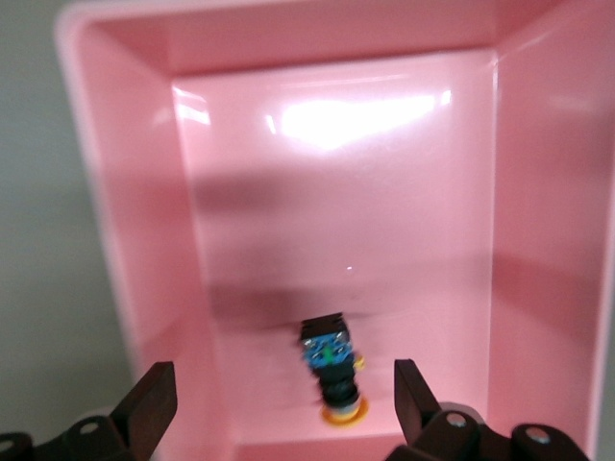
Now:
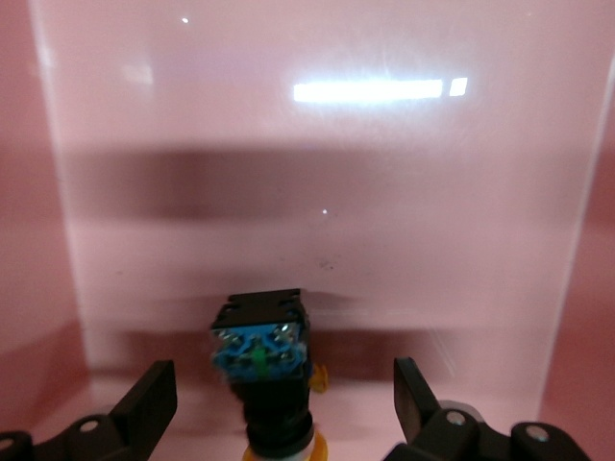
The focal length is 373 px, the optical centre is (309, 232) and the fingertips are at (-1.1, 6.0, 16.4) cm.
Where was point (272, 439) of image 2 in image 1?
[337, 398]
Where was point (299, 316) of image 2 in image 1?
[345, 327]
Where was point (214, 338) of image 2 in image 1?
[302, 345]
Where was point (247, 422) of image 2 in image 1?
[322, 388]
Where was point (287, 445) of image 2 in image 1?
[345, 400]
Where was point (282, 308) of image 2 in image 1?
[335, 324]
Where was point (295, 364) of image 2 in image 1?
[347, 353]
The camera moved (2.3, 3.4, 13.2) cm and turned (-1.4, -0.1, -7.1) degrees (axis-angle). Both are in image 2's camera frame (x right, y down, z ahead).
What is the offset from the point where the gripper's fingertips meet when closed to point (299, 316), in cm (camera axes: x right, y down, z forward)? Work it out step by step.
Same point in image 1: (345, 327)
Lens distortion: small
Without the rotation = (345, 327) rotated by (1.4, 0.1, 7.1) degrees = (334, 321)
Shift in x = 334 - 299 = 35 px
Pixels from centre = 334 - 309 = 25 px
Depth = (focal length · move right - pixels from centre · move ahead) / shift = (373 · 2.3 - 25 · 13.2) / 35 = (857.9 - 330) / 35 = 527.9 / 35 = 15.1 cm
Right of the camera = (x - centre x) · depth / focal length = (299 - 309) · 15.1 / 373 = -0.4 cm
Down from the camera = (y - centre y) · depth / focal length = (316 - 232) · 15.1 / 373 = 3.4 cm
Offset = (right, down, depth) - fingertips = (-0.4, 3.4, 15.1) - (-1.1, 6.0, 16.4) = (0.7, -2.6, -1.3) cm
Would closing now pinch that exact spot? no
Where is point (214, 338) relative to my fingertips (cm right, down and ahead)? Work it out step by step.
Same point in image 1: (302, 345)
Lens distortion: small
Without the rotation = (302, 345) rotated by (1.4, 0.1, 7.1) degrees = (289, 333)
Shift in x = 289 - 214 = 75 px
Pixels from centre = 289 - 309 = -20 px
Depth = (focal length · move right - pixels from centre · move ahead) / shift = (373 · 2.3 - (-20) · 13.2) / 75 = (857.9 - (-264)) / 75 = 1121.9 / 75 = 15.0 cm
Right of the camera = (x - centre x) · depth / focal length = (214 - 309) · 15.0 / 373 = -3.8 cm
Down from the camera = (y - centre y) · depth / focal length = (338 - 232) · 15.0 / 373 = 4.3 cm
Offset = (right, down, depth) - fingertips = (-3.8, 4.3, 15.0) - (-1.1, 6.0, 16.4) = (-2.7, -1.7, -1.4) cm
Would closing now pinch that exact spot? no
